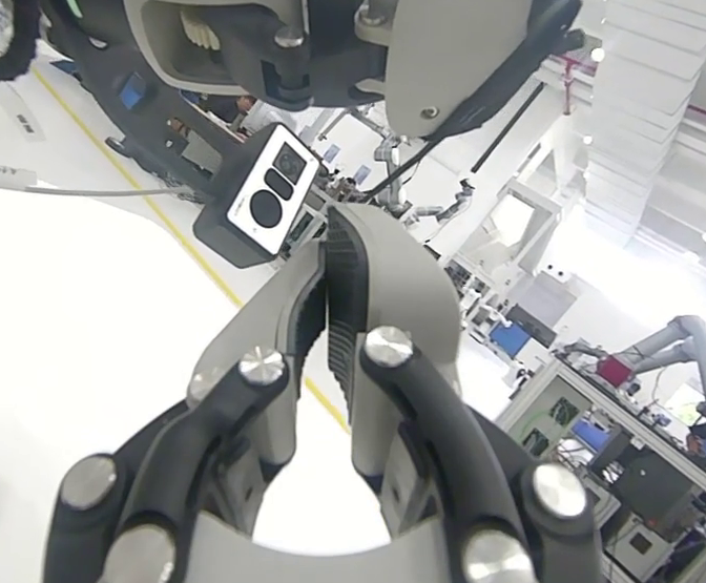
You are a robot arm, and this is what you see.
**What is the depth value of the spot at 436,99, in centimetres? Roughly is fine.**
In camera coordinates, the spot at 436,99 has a depth of 14 centimetres.

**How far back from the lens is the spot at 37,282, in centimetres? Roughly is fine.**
From the viewpoint of this photo, the spot at 37,282 is 45 centimetres away.

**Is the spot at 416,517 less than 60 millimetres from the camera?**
No

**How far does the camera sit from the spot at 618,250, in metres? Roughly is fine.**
From the lens, the spot at 618,250 is about 6.82 metres away.

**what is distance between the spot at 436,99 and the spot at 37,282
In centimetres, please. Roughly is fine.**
As the crow flies, the spot at 436,99 to the spot at 37,282 is 46 centimetres.

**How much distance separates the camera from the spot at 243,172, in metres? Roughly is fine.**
The spot at 243,172 is at a depth of 0.21 metres.

